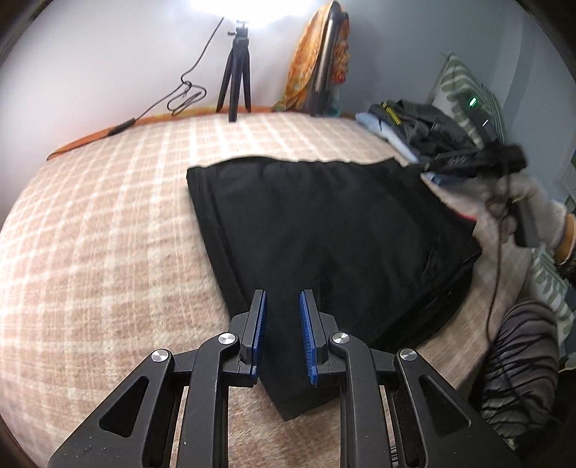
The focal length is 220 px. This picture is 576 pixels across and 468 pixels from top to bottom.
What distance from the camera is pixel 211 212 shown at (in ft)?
0.665

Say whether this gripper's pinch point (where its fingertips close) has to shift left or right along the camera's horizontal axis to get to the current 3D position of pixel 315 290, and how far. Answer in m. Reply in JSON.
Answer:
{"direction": "right", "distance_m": 0.026}

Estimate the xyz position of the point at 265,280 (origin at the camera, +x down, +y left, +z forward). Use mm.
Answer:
(32, 14, 169)

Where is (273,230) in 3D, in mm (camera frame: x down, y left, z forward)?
(-8, 9, 204)

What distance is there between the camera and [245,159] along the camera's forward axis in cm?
25.9

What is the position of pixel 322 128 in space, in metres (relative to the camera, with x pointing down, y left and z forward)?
(-0.237, -0.083, 0.428)

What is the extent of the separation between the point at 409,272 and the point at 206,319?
191mm

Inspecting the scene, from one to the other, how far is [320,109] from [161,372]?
0.595 meters

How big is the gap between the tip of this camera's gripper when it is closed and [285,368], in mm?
49

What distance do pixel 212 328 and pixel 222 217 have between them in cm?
10.4

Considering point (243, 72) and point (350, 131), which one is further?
point (350, 131)

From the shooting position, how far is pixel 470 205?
1.173 ft

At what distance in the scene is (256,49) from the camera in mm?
373

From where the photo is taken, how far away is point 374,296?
0.174 m

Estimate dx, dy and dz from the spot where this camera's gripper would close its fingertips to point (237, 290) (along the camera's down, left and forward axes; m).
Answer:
(0.003, 0.034, 0.030)

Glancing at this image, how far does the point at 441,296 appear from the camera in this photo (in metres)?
0.174

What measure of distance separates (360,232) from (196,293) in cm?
16.7

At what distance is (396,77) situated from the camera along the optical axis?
518mm

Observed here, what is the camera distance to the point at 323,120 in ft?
1.559

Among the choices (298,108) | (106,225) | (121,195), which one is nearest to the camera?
(106,225)

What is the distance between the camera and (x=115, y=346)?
0.117 meters

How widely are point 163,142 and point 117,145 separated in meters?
0.103

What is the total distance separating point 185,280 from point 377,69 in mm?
736

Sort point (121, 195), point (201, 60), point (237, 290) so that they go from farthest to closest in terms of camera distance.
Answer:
point (201, 60) > point (121, 195) > point (237, 290)

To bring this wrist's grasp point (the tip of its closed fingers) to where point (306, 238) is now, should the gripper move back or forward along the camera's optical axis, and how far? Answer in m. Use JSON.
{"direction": "forward", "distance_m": 0.075}

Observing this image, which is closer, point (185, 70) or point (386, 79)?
point (185, 70)

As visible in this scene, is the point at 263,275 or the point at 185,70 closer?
the point at 263,275
